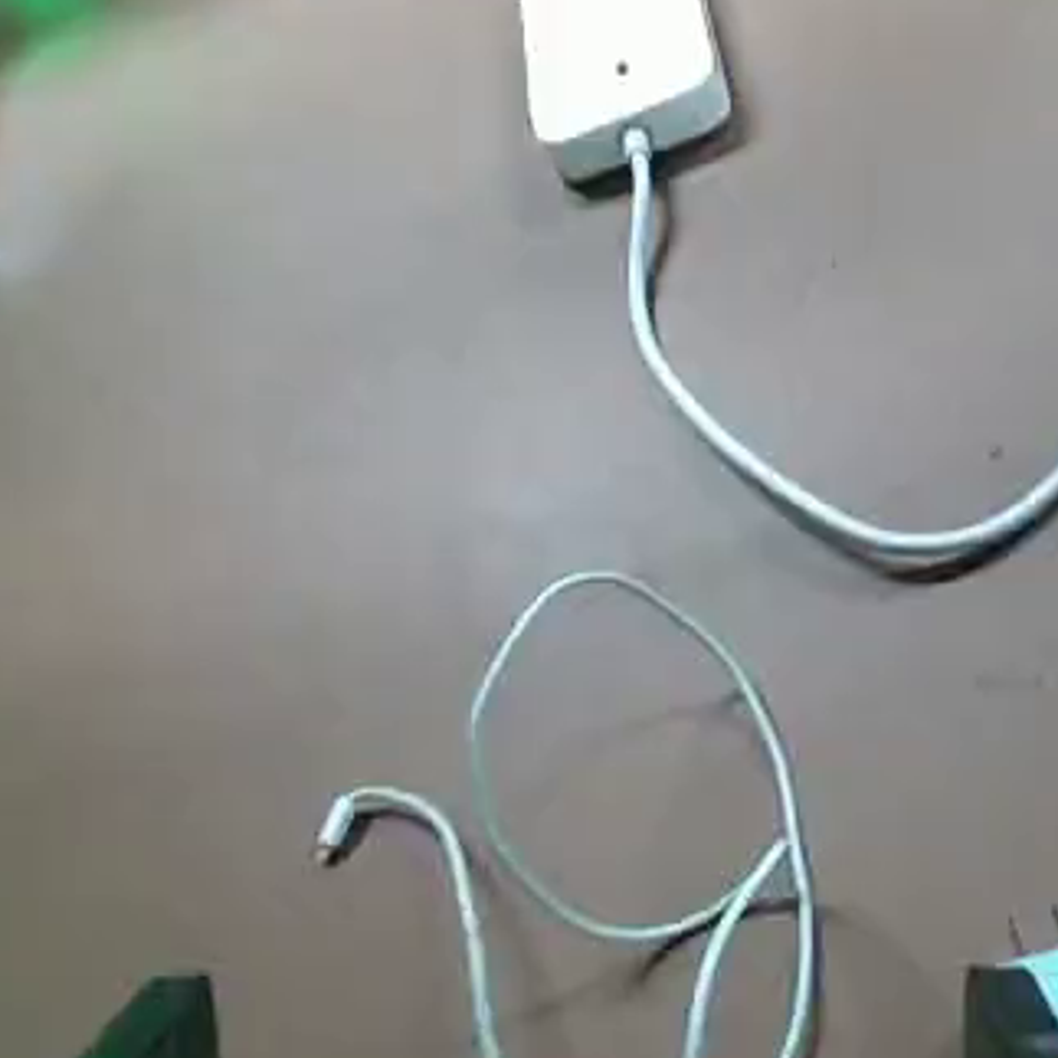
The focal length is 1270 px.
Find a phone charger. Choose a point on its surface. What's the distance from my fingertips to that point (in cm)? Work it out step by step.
Where the fingertips would meet: at (603, 980), depth ~ 15.6 cm
Phone charger: at (620, 54), depth ~ 57.8 cm
Forward = object depth - fingertip depth = 57.8 - 15.6 = 42.2 cm
Right of the fingertips ~ -1.5 cm
Down from the fingertips ~ -27.5 cm
Straight-line distance = sqrt(forward**2 + right**2 + down**2) = sqrt(42.2**2 + (-1.5)**2 + (-27.5)**2) = 50.4 cm
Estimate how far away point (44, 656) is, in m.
0.559
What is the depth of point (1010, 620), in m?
0.412
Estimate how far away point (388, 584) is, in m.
0.512
